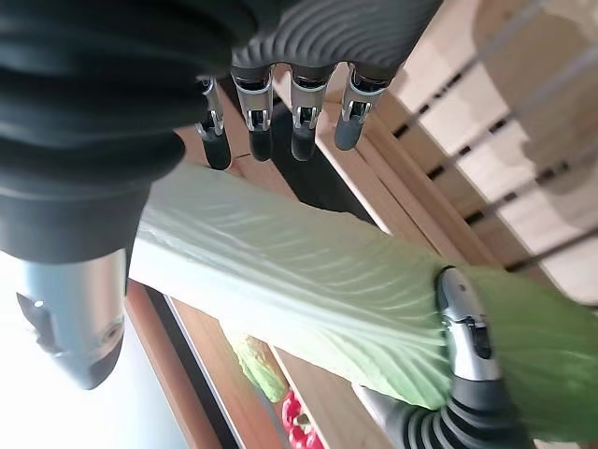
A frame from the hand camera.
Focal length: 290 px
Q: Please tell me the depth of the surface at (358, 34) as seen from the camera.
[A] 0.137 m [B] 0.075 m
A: B
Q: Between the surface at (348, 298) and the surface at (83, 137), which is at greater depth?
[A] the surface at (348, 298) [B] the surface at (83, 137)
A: A
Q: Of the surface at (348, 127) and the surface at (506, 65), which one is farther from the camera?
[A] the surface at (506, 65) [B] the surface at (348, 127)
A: A
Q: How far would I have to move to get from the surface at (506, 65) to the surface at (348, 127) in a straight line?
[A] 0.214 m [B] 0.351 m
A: B
